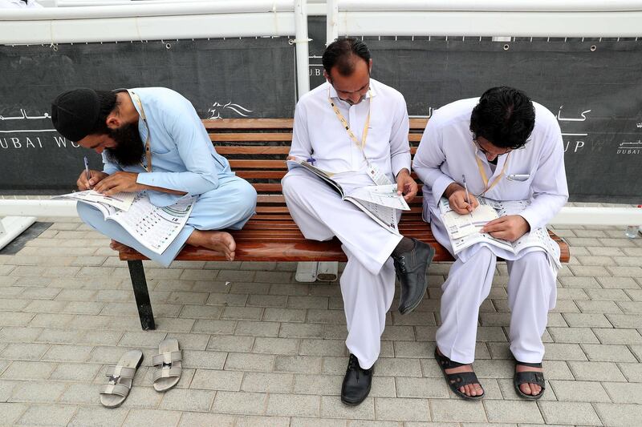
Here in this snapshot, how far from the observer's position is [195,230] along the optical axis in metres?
2.69

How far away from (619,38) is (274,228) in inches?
111

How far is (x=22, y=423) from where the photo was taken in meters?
2.35

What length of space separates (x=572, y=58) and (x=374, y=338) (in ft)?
8.34

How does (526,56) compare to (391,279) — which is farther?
(526,56)

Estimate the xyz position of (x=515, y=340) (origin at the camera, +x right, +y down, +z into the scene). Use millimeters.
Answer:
(1103, 718, 2570)

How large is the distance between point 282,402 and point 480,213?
1508 millimetres

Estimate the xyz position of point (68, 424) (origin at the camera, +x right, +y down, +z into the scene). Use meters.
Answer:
(-1.30, 1.09, 2.34)

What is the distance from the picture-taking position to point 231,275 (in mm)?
3617

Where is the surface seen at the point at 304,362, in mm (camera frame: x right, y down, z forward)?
(-98, 889, 2701)

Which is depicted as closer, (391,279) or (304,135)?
(391,279)

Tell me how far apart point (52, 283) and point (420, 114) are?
3.17 metres

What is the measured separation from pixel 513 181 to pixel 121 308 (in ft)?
9.01

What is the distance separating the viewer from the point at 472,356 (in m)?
2.51

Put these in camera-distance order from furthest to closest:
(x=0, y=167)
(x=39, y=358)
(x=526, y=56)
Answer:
(x=0, y=167)
(x=526, y=56)
(x=39, y=358)

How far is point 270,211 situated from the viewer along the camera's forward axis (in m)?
3.20

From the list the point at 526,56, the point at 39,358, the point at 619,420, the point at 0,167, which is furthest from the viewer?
the point at 0,167

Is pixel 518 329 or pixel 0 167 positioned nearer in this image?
pixel 518 329

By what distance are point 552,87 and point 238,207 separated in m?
2.52

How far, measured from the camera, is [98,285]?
3510mm

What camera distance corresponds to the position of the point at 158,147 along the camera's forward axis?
2703 mm

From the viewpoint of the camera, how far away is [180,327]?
119 inches

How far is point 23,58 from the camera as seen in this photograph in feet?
11.8
